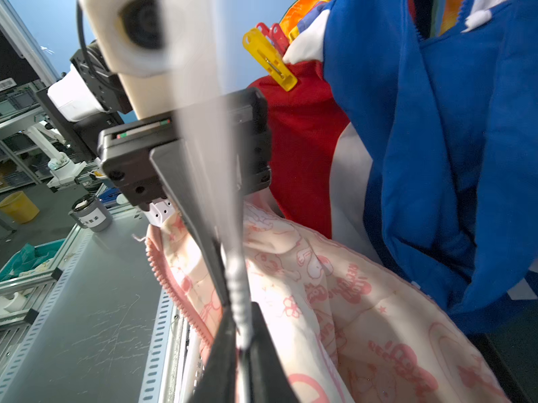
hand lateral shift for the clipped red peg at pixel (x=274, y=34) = 3.2 centimetres to the right.
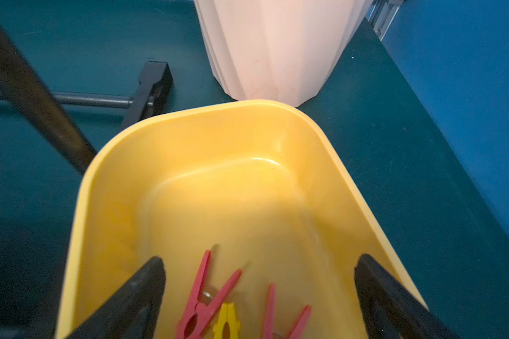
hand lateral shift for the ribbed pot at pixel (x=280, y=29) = 1.9 centimetres to the right.
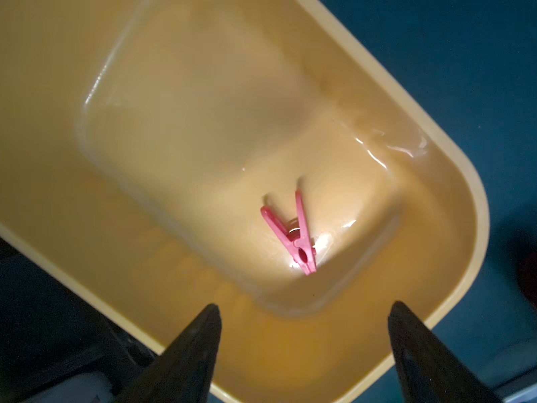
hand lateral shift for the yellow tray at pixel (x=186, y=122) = 8.0 centimetres to the left.
